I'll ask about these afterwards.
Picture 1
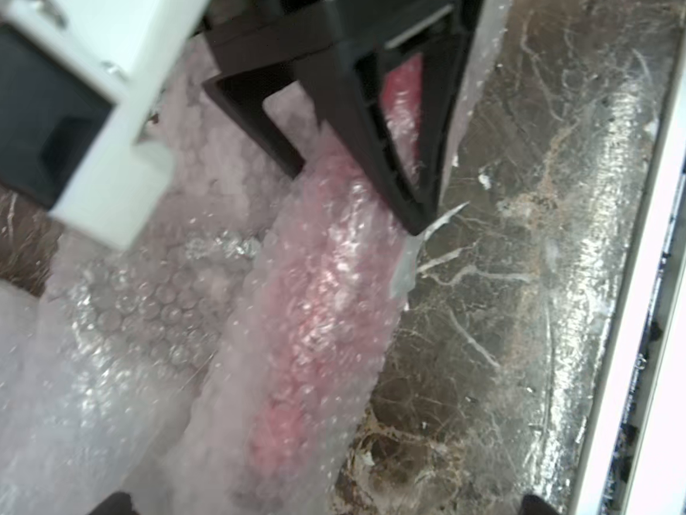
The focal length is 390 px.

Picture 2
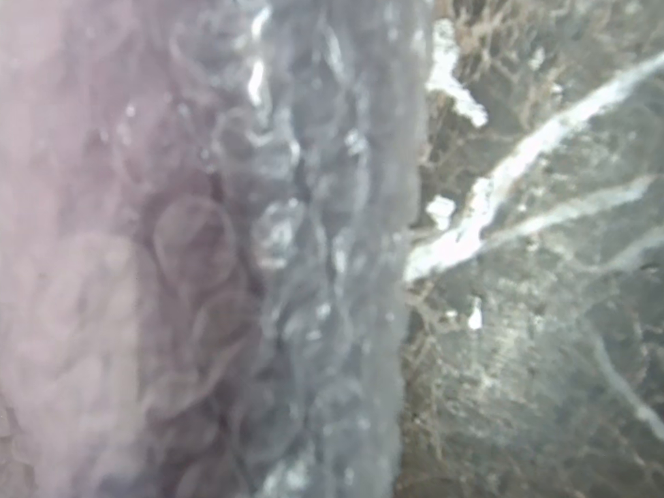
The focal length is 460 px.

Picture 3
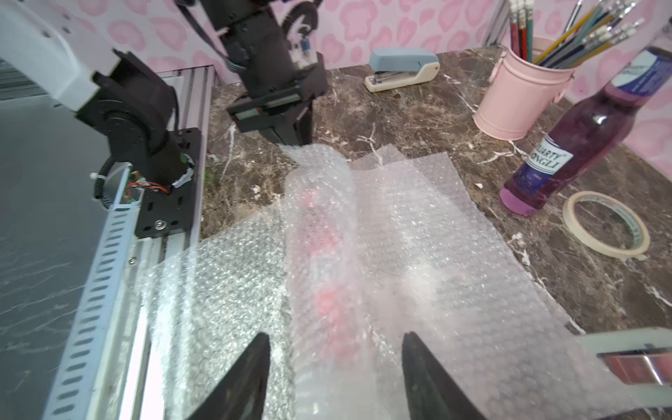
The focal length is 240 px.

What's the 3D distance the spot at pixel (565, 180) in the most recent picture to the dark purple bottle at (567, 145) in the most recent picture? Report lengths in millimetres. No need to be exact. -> Approx. 46 mm
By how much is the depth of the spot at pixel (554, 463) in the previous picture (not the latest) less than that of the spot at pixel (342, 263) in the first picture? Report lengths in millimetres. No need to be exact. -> 37 mm
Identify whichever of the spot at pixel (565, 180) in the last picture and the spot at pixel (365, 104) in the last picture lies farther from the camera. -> The spot at pixel (365, 104) in the last picture
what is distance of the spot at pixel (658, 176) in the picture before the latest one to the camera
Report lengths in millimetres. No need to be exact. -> Approx. 102 mm
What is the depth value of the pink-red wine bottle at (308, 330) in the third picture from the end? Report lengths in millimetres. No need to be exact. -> Approx. 146 mm
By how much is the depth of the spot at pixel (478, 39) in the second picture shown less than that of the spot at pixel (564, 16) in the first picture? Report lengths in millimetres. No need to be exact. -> 108 mm
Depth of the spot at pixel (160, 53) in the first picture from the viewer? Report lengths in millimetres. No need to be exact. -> Approx. 97 mm
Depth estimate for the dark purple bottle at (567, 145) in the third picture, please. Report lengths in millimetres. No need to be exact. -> Approx. 242 mm
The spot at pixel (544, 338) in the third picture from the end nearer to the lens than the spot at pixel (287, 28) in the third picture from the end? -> No
